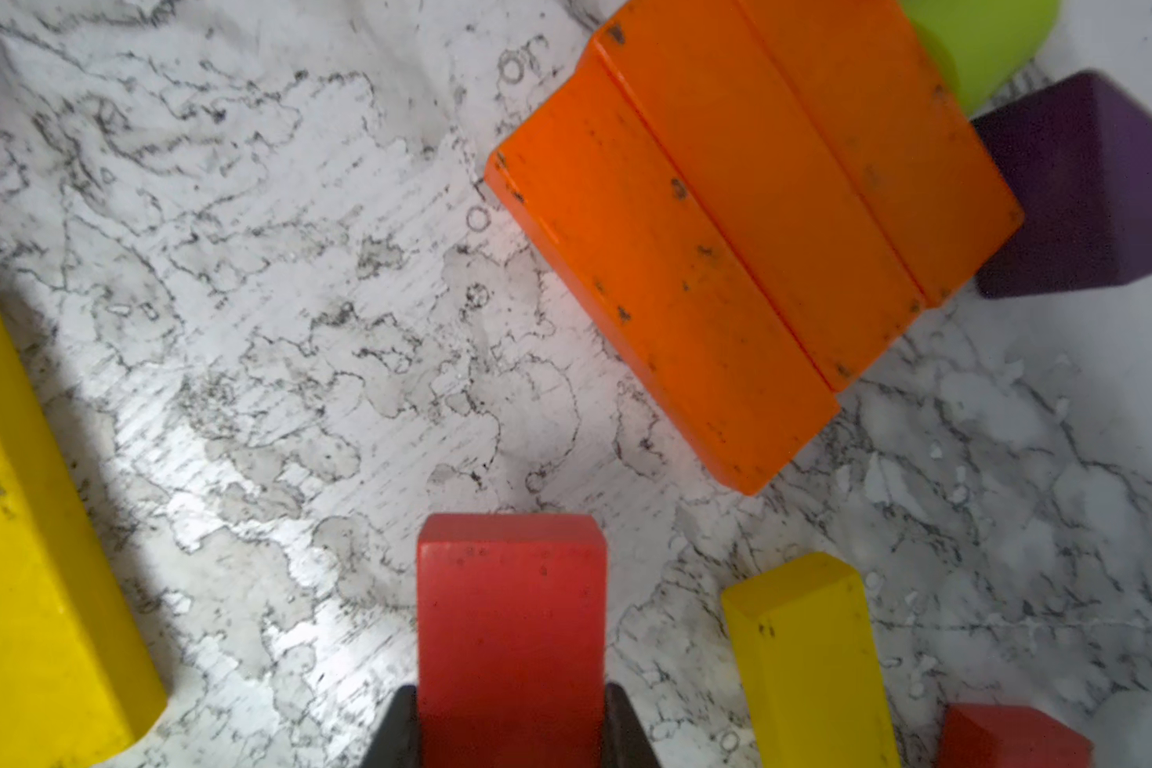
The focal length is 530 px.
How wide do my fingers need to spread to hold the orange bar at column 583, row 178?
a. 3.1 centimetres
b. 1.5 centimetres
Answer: a
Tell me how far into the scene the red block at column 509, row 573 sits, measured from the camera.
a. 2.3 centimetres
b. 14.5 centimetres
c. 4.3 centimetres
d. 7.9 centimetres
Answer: d
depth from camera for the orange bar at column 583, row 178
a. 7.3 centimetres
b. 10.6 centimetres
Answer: b
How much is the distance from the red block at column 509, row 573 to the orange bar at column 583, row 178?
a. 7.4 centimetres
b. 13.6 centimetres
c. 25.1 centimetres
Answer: a
